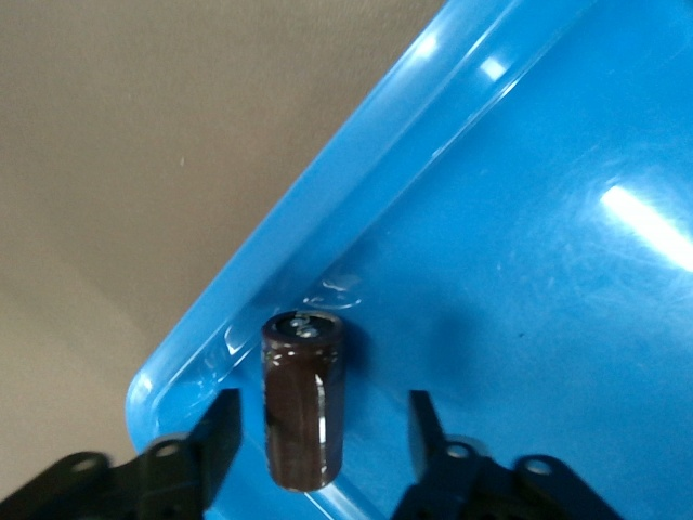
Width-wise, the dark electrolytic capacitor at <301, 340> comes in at 2.6 centimetres.
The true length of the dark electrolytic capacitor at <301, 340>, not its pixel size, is 6.0 centimetres.
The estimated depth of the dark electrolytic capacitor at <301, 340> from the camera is 13.1 centimetres.
